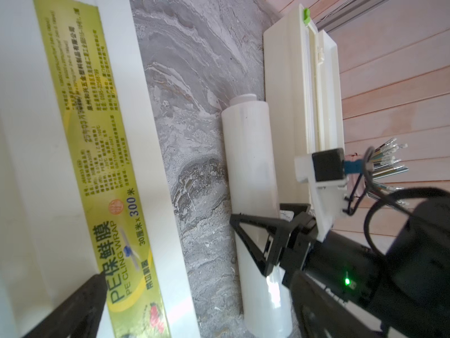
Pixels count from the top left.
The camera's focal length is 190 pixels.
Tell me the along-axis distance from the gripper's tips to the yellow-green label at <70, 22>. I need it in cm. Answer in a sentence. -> Counting only the direction the gripper points, the yellow-green label at <70, 22> is ahead of the jaw tips by 5.6 cm.
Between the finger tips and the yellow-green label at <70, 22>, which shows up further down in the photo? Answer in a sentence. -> In the photo, the finger tips appear further down.
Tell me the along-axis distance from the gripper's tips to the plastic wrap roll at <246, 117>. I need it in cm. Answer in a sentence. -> Counting only the direction the gripper points, the plastic wrap roll at <246, 117> is ahead of the jaw tips by 19.9 cm.
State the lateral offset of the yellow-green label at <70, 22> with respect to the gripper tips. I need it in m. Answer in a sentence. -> To be in line with the yellow-green label at <70, 22>, the fingertips should slide 0.065 m to the left.
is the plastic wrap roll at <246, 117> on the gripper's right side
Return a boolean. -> true
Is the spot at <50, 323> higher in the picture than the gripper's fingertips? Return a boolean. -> False.
